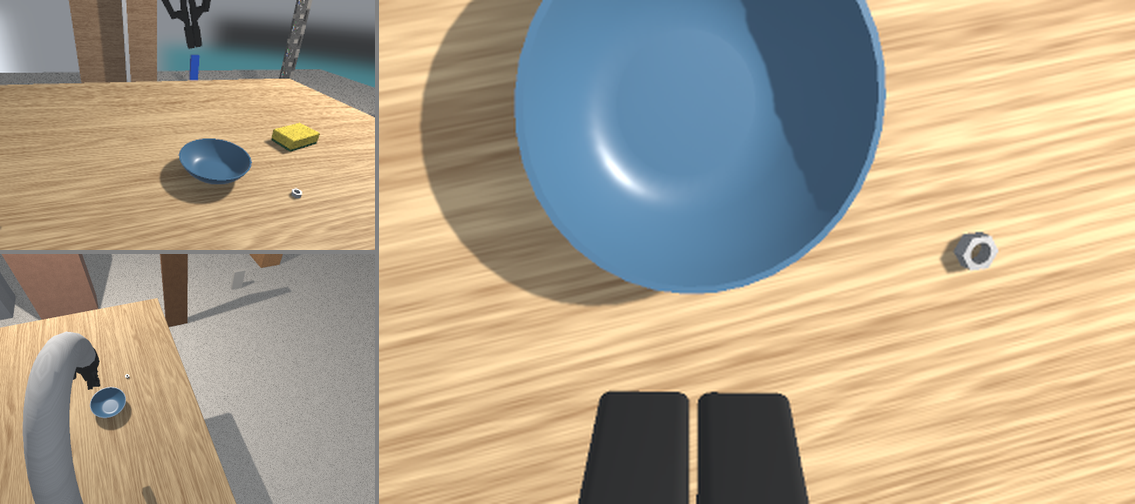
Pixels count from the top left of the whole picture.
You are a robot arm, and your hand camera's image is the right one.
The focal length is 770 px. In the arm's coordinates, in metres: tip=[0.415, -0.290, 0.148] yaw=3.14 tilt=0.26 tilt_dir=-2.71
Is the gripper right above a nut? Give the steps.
Nut: pixel (983, 254)
Spot straight below the gripper: (556, 161)
Offset right in the image ≈ 0.203 m
Offset up in the image ≈ -0.057 m
Image right, in the arm's axes = (cos(yaw), sin(yaw)) = (cos(3.14), sin(3.14)) = (-1.000, 0.002)
Image up, in the arm's axes = (-sin(yaw), cos(yaw)) = (-0.002, -1.000)
Move = offset right × image right + offset up × image up = 0.203 × (-1.000, 0.002) + (-0.057) × (-0.002, -1.000) = (-0.203, 0.057) m
Target = tip + move = (0.415, -0.290) + (-0.203, 0.057) = (0.212, -0.233) m
Distance to move = √((-0.203)² + 0.057²) = 0.211 m
Lined up (within 0.02 m)? 0.211 ≥ 0.02, so no
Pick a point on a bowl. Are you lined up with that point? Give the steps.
Bowl: pixel (700, 97)
Spot straight below the gripper: (556, 161)
Offset right in the image ≈ 0.063 m
Offset up in the image ≈ 0.020 m
Image right, in the arm's axes = (cos(yaw), sin(yaw)) = (cos(3.14), sin(3.14)) = (-1.000, 0.002)
Image up, in the arm's axes = (-sin(yaw), cos(yaw)) = (-0.002, -1.000)
Move = offset right × image right + offset up × image up = 0.063 × (-1.000, 0.002) + 0.020 × (-0.002, -1.000) = (-0.063, -0.020) m
Target = tip + move = (0.415, -0.290) + (-0.063, -0.020) = (0.352, -0.310) m
Distance to move = √((-0.063)² + (-0.020)²) = 0.066 m
Lined up (within 0.02 m)? 0.066 ≥ 0.02, so no
